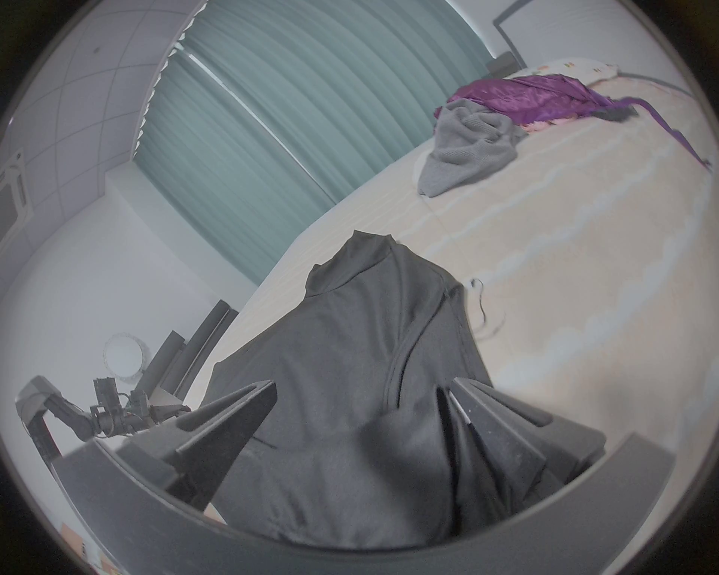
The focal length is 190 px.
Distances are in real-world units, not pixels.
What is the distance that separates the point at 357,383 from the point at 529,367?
0.392 ft

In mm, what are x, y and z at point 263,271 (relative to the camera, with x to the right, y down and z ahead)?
(-1252, -210, 2366)

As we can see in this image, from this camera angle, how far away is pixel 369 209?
0.53 meters

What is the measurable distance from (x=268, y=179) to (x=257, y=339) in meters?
1.72

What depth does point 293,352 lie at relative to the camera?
0.798ft

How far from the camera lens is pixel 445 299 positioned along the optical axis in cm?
14.5

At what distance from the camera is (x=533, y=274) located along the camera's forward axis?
0.353 ft

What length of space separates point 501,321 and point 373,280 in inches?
6.05

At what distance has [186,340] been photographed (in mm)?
1645

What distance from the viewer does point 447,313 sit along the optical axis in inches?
5.38

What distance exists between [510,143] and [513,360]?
322mm

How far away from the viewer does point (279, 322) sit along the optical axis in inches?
14.13

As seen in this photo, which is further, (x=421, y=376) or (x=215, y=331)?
(x=215, y=331)

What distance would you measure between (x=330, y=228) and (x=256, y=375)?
1.961ft

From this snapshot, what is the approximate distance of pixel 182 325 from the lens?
1659 millimetres

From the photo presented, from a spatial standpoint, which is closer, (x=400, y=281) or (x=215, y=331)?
(x=400, y=281)

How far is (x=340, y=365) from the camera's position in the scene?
173mm

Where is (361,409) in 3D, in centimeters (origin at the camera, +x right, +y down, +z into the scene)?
(0.1, 8.7, 12.5)

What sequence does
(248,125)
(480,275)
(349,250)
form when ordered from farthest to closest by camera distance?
(248,125) → (349,250) → (480,275)

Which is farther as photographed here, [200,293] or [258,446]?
[200,293]

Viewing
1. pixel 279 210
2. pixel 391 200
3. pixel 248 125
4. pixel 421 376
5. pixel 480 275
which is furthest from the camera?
pixel 279 210

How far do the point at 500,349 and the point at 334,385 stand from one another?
0.13 meters

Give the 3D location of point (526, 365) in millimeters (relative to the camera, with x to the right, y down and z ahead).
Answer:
(90, 42, 81)
